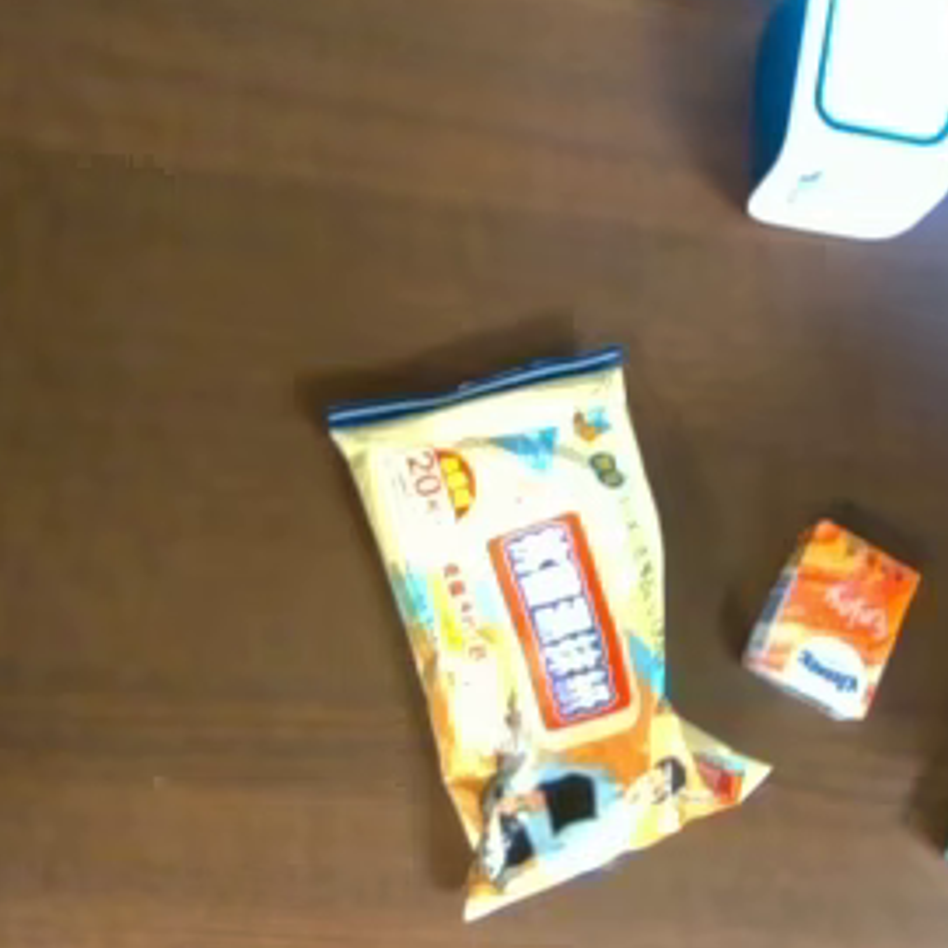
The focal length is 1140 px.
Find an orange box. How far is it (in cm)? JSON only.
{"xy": [820, 645], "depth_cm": 51.3}
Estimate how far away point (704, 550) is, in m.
0.540
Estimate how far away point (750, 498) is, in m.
0.552
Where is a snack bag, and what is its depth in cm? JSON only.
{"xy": [494, 463], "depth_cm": 50.0}
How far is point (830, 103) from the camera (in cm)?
53.9
